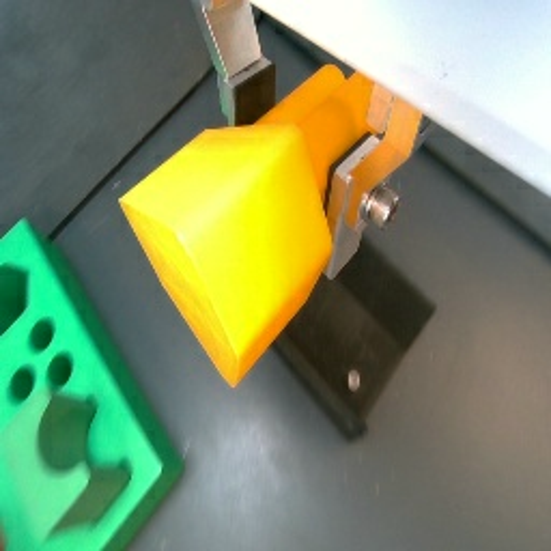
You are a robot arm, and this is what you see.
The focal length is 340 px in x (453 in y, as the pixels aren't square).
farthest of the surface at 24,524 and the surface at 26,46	surface at 26,46
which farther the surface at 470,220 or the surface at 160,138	surface at 160,138
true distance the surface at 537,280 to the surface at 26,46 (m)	0.509
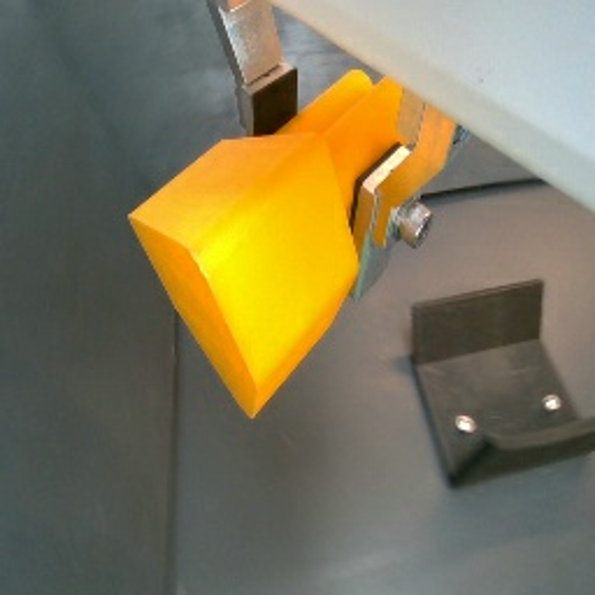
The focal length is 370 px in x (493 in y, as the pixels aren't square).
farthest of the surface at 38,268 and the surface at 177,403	surface at 177,403
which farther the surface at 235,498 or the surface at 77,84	surface at 77,84
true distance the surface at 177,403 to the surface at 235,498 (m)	0.078
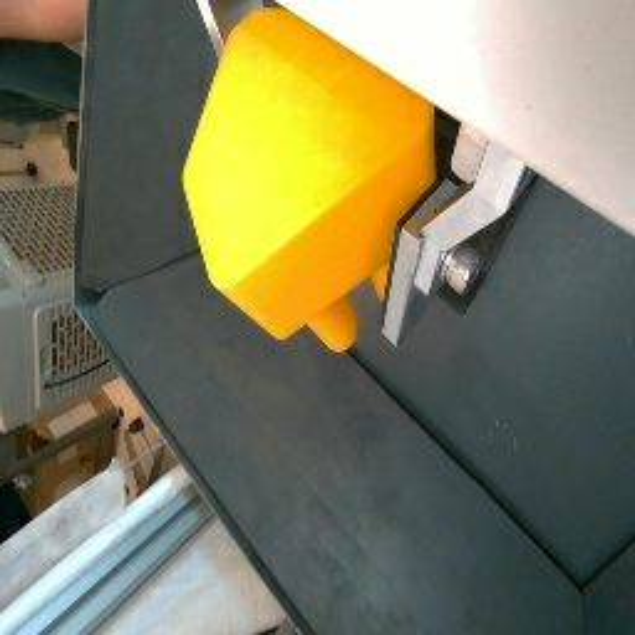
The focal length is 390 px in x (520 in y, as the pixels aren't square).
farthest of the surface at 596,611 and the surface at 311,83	surface at 596,611
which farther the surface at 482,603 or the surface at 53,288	surface at 53,288
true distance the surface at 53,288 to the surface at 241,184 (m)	1.137
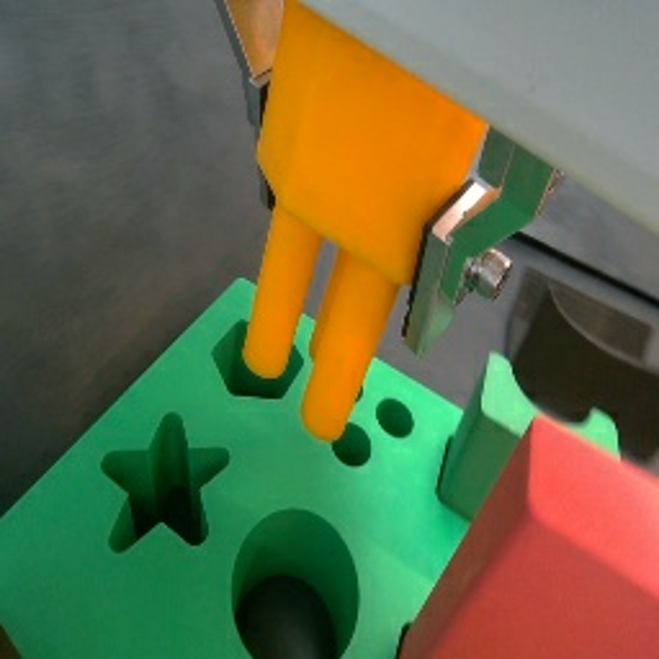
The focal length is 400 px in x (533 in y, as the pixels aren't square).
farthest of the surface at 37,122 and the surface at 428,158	surface at 37,122
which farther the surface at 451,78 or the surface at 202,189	surface at 202,189
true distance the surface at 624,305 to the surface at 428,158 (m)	0.475
